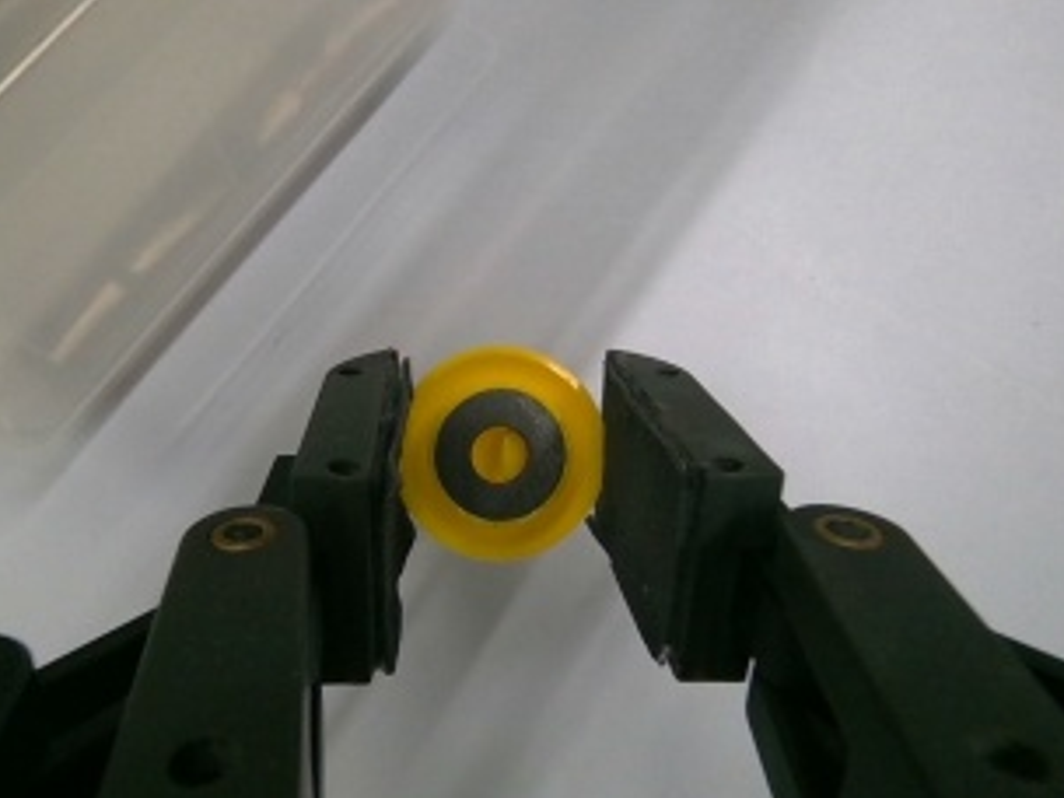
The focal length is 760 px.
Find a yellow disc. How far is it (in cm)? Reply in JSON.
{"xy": [516, 372], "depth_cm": 9.4}
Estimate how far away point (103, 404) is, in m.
0.141
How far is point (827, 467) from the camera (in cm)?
13.8
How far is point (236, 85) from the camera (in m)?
0.159
